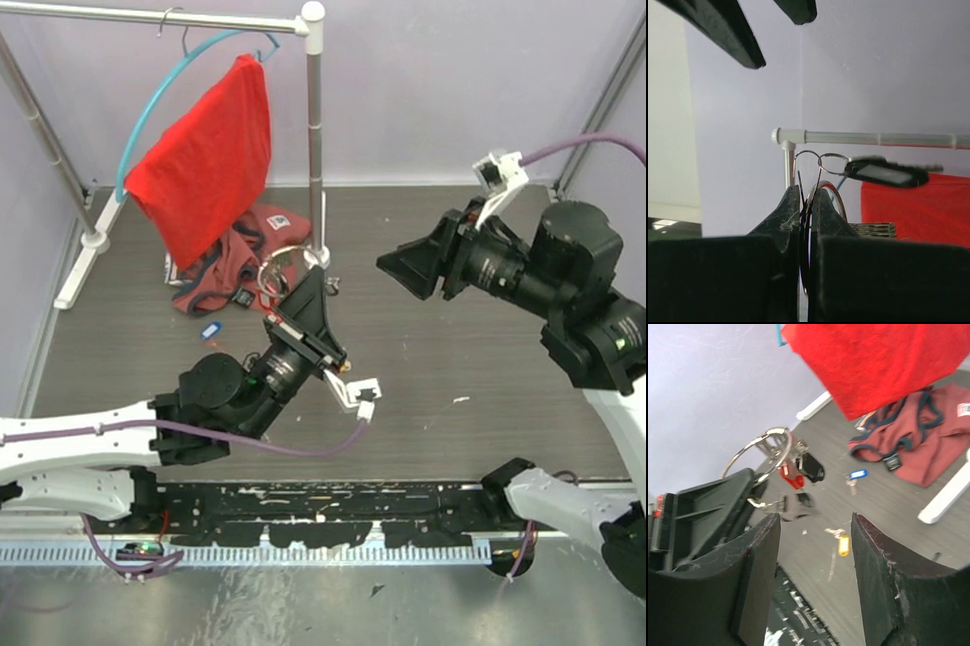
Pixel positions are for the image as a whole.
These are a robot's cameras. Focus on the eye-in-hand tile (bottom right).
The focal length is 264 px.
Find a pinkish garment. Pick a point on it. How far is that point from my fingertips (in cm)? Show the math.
Where the fingertips would meet: pixel (814, 519), depth ~ 14.9 cm
Pinkish garment: pixel (923, 448), depth ~ 60.1 cm
Ahead = object depth - fingertip depth = 60.1 - 14.9 = 45.2 cm
Right of the fingertips ~ 24.2 cm
Down from the fingertips ~ -10.8 cm
Total distance = sqrt(ahead**2 + right**2 + down**2) = sqrt(45.2**2 + 24.2**2 + (-10.8)**2) = 52.4 cm
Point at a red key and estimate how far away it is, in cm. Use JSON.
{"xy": [789, 476], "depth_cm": 23.9}
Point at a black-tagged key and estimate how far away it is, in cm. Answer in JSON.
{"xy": [811, 467], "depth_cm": 24.2}
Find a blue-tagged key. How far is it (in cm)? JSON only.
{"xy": [856, 475], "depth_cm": 68.3}
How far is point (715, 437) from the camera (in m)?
0.815
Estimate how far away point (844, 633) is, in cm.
51.9
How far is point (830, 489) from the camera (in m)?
0.705
